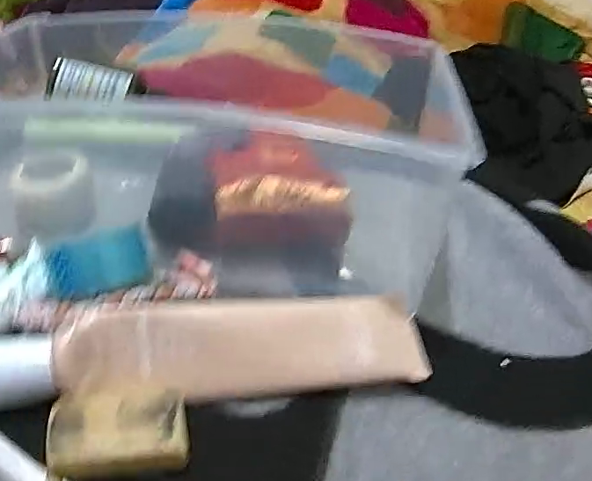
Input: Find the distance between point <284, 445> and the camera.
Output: Looks like 0.154 metres.
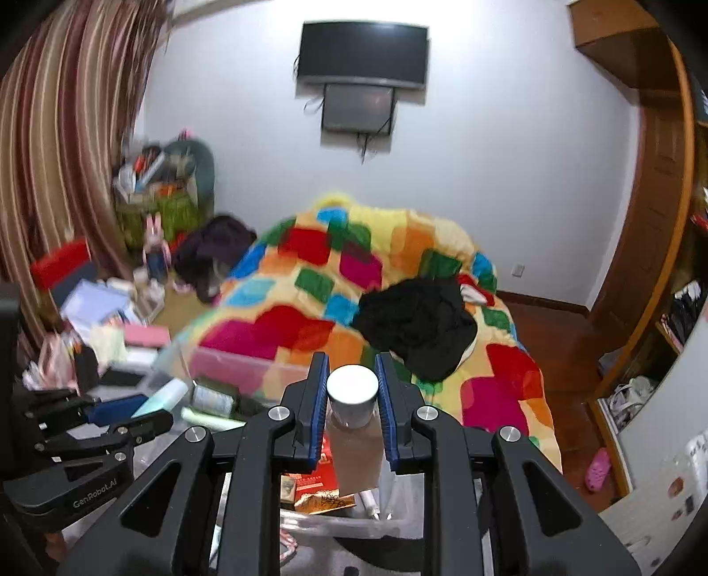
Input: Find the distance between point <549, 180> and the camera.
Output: Looks like 1.320 metres.
